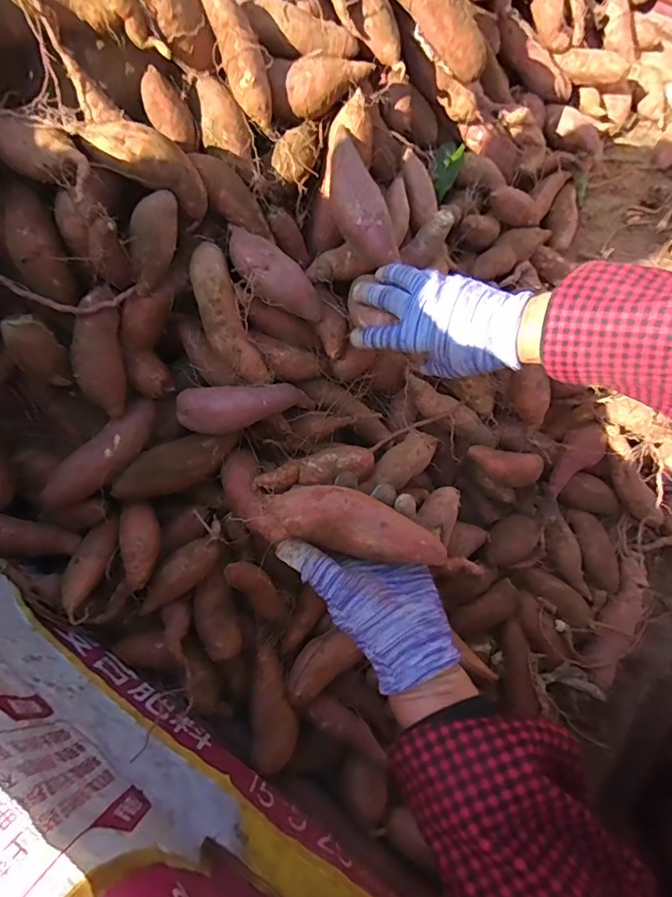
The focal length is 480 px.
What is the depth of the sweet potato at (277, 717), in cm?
46.0
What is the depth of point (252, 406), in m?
0.441
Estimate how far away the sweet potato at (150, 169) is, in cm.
38.7
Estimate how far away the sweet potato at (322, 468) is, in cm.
46.6
